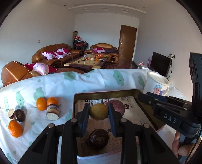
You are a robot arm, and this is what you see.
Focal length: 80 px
Find the depth of the yellow-green round fruit at pixel (98, 111). 10.2cm.
Order the purple fruit at pixel (118, 107) and the paper-lined metal tray at pixel (104, 94) by distance to the camera: which is closest? The purple fruit.
What's the additional depth of the lidded white cartoon mug at pixel (156, 84) compared with the dark brown fruit at pixel (98, 138)? 8.0cm.
